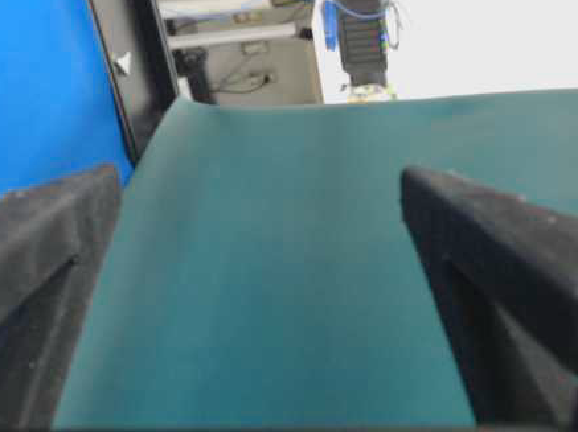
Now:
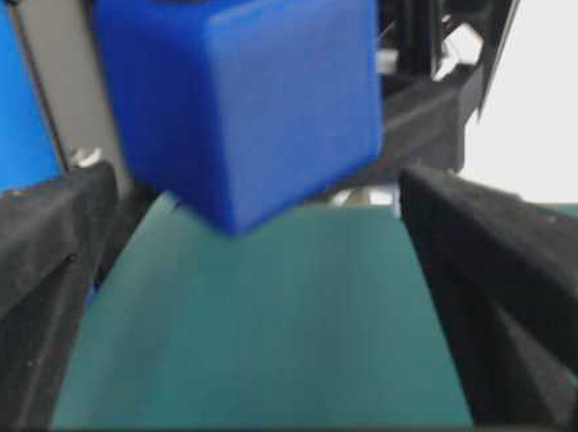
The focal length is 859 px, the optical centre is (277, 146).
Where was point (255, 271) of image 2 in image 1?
[262, 154]
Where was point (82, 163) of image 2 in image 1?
[118, 62]
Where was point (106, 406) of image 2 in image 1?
[152, 251]
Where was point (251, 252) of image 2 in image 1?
[257, 141]
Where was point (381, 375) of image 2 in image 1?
[374, 217]
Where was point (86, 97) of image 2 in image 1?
[117, 8]
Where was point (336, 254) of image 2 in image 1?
[329, 138]
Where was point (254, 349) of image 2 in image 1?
[269, 207]
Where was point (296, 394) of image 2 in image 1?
[307, 234]
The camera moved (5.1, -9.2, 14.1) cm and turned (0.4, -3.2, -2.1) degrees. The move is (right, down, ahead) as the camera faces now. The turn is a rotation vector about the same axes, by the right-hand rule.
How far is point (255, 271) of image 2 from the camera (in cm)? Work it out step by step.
Match in image 1: (262, 154)
Lens distortion: small
With the camera's turn undone = (262, 154) rotated by (-0.4, 3.2, 2.1) degrees = (310, 160)
Disparity in y = 160 - 271 = -111 px
Pixels from centre = 160 - 146 = 14 px
Depth = (focal length * move down - pixels from centre * move ahead) / disparity = (859 * (-9.2) - 14 * 14.1) / (-111) = (-7902.8 - 197.4) / (-111) = -8100.2 / (-111) = 73.0 cm
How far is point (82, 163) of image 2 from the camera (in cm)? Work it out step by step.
Match in image 1: (118, 62)
Lens distortion: small
With the camera's turn undone = (118, 62) rotated by (-0.4, 3.2, 2.1) degrees = (170, 64)
Disparity in y = 64 - 163 = -99 px
Pixels from centre = 64 - 146 = -82 px
Depth = (focal length * move down - pixels from centre * move ahead) / disparity = (859 * (-9.2) - (-82) * 14.1) / (-99) = (-7902.8 - (-1156.2)) / (-99) = -6746.6 / (-99) = 68.1 cm
